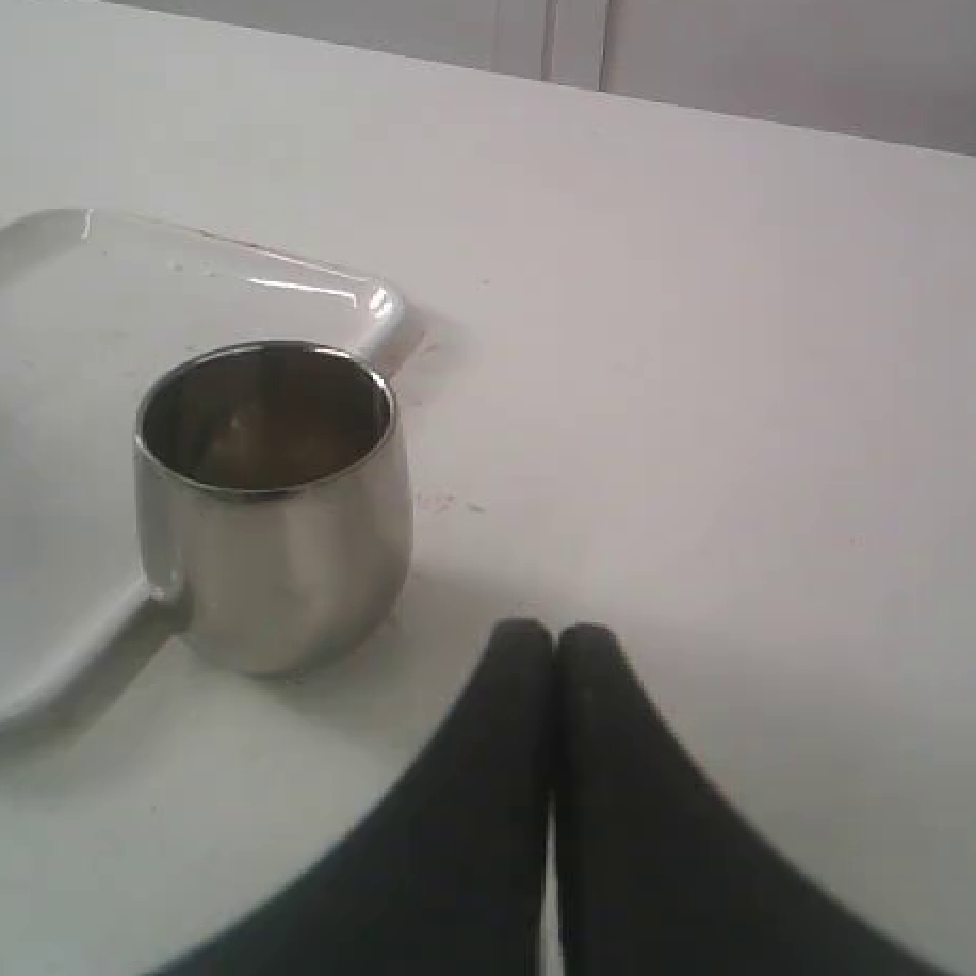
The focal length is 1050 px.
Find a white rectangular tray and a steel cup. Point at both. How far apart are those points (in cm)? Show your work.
White rectangular tray: pixel (3, 380), depth ≈ 41.4 cm
Steel cup: pixel (273, 506), depth ≈ 27.5 cm
Difference in the image plane ≈ 14.7 cm
Depth difference = 41.4 - 27.5 = 13.9 cm
Distance = √(difference in the image plane² + depth difference²) = √(14.7² + 13.9²) = 20.2 cm
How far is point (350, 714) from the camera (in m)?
0.297
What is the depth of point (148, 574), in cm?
30.8
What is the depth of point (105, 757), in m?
0.281
